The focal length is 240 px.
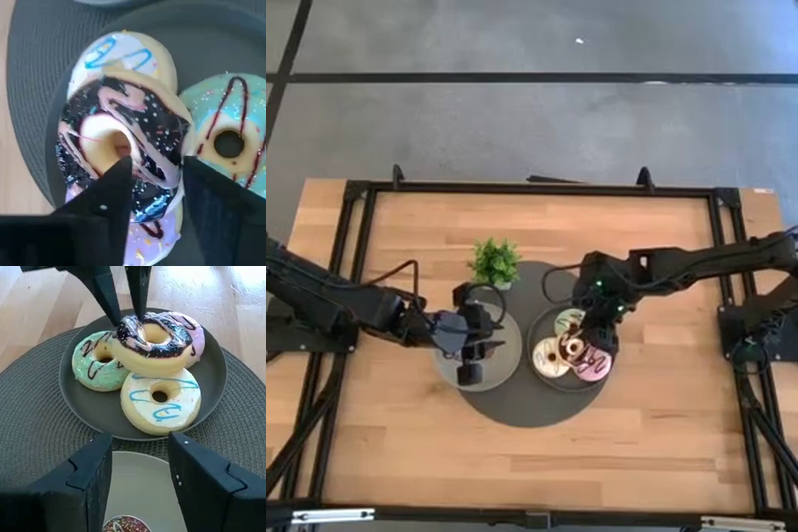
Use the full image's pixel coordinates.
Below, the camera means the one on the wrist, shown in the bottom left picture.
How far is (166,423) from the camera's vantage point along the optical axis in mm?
238

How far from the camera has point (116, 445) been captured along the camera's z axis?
256 millimetres

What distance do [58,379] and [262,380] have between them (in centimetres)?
25.0

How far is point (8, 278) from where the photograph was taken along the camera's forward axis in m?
0.45

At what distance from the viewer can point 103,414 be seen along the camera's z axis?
27.4 centimetres

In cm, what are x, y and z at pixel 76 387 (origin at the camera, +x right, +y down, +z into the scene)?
(-7.0, -1.5, 29.2)

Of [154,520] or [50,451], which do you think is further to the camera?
[50,451]

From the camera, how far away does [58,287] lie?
43.0 centimetres

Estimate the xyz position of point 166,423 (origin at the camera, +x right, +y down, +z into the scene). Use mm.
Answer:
(32, 24, 238)

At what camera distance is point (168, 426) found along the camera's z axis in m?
0.24

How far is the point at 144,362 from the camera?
0.795ft

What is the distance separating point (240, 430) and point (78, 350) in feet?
0.69

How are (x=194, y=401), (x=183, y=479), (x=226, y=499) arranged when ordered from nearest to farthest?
1. (x=226, y=499)
2. (x=183, y=479)
3. (x=194, y=401)

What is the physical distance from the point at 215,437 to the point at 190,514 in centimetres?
19.4

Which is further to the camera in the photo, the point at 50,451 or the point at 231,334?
the point at 231,334

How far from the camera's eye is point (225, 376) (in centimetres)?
28.7

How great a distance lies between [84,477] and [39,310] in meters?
0.40
